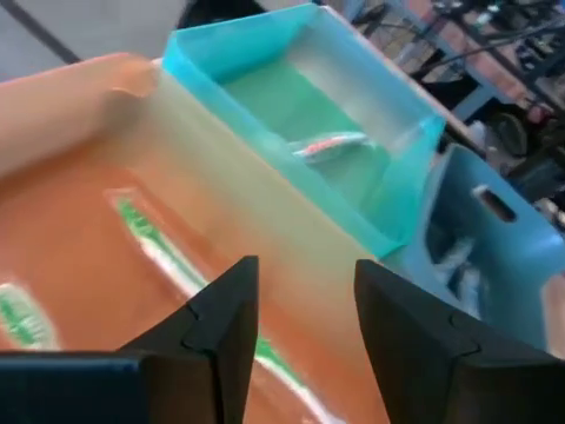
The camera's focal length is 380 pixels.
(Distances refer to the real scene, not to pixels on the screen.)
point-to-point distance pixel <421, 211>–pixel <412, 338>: 172 mm
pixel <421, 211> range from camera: 231 mm
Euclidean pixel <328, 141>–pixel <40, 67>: 1446 mm
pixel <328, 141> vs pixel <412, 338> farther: pixel <328, 141>
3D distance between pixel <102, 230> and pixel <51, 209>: 26 mm
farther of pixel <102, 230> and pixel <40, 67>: pixel <40, 67>
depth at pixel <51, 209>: 183 mm
